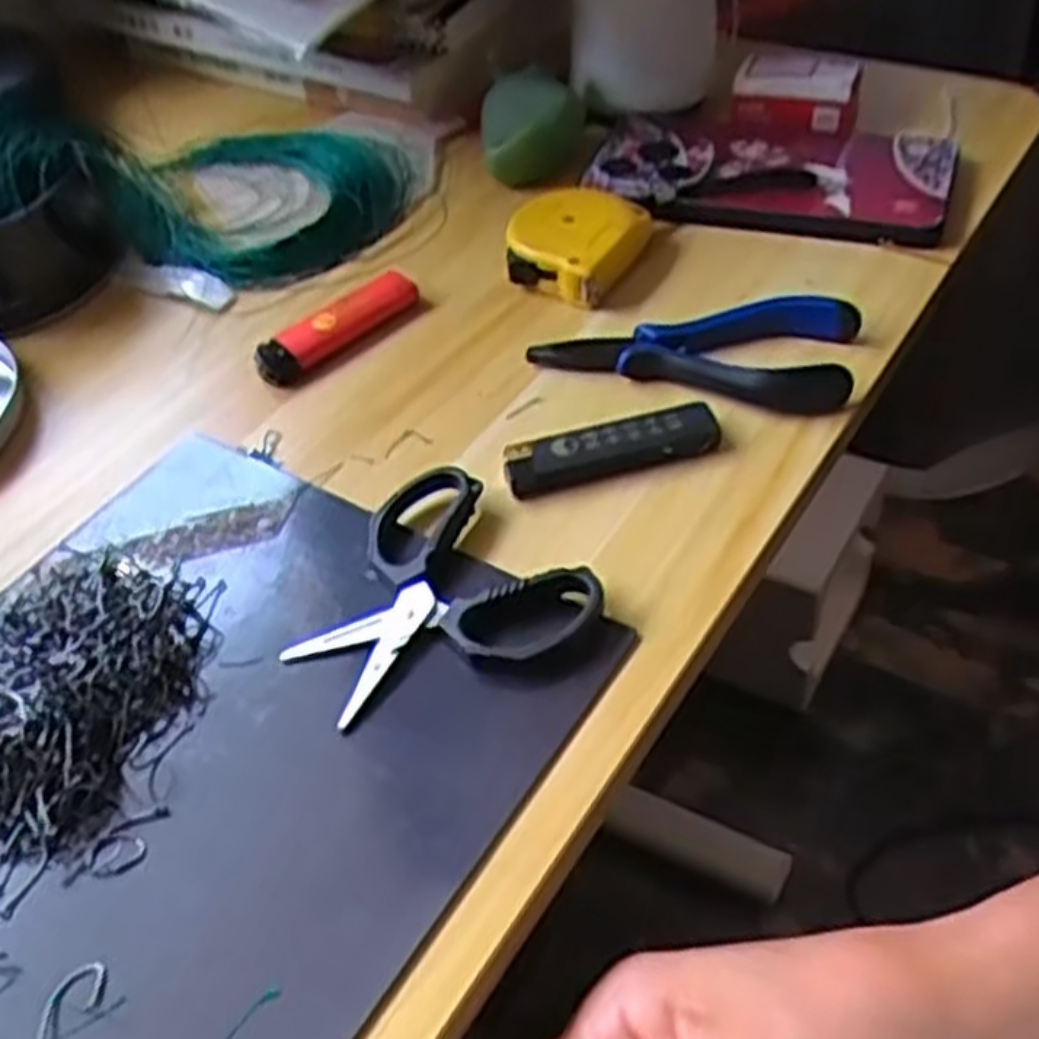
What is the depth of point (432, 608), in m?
0.336
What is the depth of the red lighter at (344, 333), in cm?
44.8
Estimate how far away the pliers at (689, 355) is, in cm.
41.6
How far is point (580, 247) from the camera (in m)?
0.455
